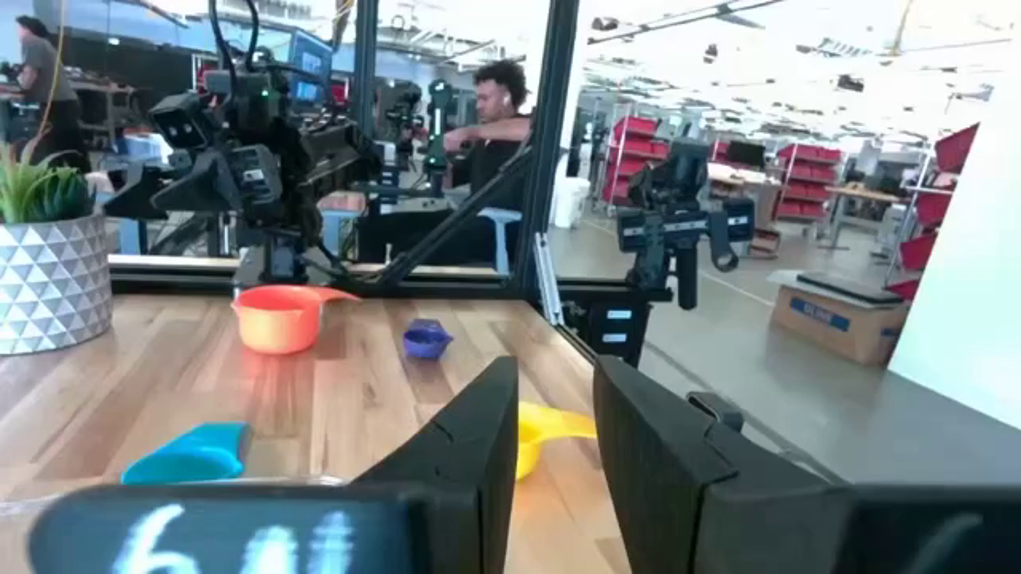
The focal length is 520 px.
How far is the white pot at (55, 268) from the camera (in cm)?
50.8
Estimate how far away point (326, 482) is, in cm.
37.3
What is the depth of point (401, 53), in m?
4.516
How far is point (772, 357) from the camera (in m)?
3.225
